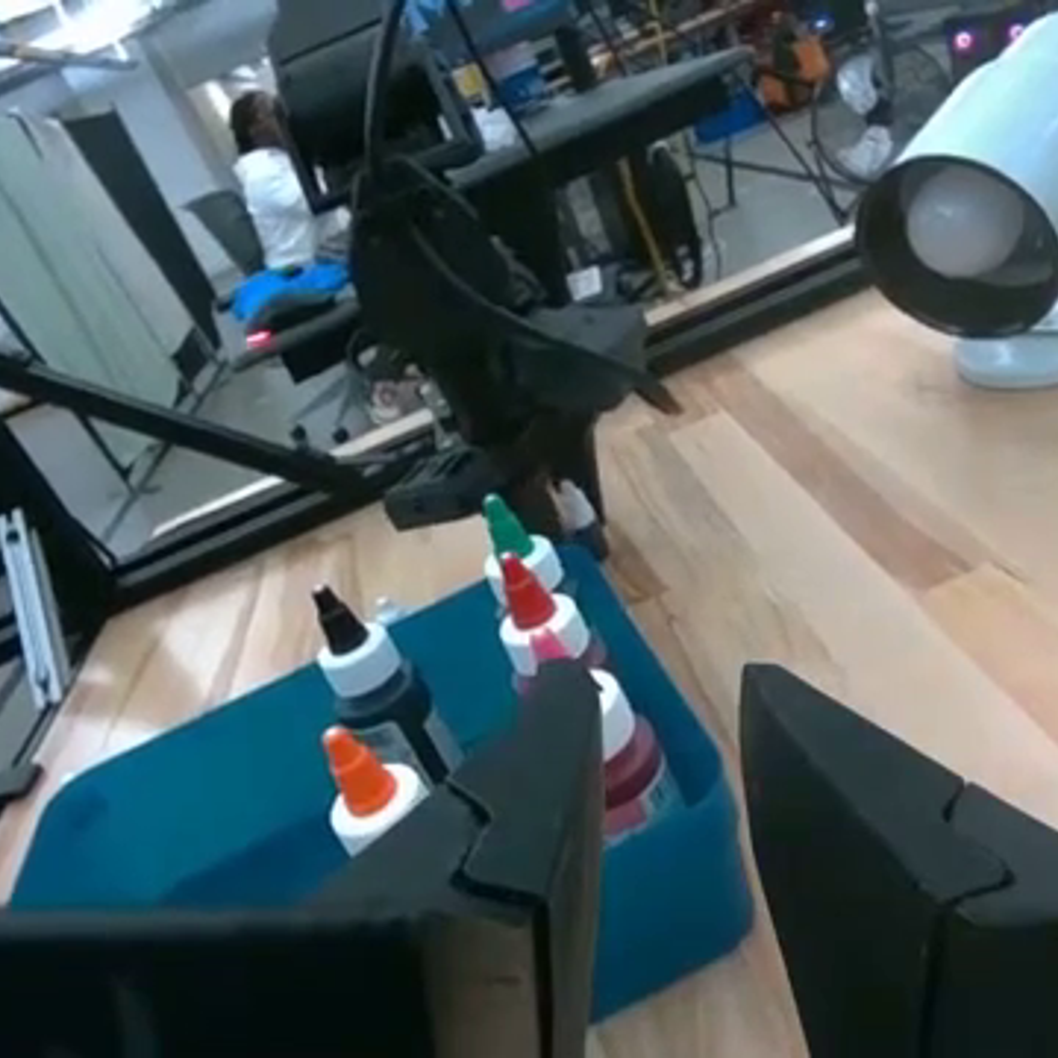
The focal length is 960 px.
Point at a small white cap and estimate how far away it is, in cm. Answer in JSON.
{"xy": [357, 671], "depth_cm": 34.3}
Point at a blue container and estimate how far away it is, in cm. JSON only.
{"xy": [186, 827], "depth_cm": 42.5}
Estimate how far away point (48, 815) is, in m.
0.38
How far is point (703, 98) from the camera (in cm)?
123.0
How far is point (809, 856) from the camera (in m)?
0.08
